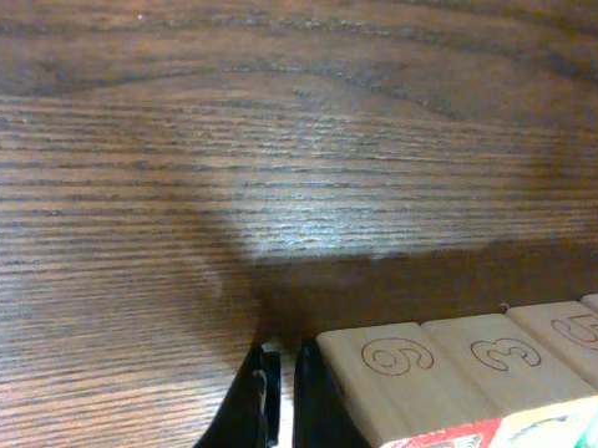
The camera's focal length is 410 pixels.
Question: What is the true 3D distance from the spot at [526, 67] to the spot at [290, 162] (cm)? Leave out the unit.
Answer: 5.3

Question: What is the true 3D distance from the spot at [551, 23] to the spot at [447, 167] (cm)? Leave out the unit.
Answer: 3.3

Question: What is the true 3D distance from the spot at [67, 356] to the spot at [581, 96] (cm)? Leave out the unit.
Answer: 12.4

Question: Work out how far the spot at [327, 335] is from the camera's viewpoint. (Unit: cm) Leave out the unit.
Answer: 9.9

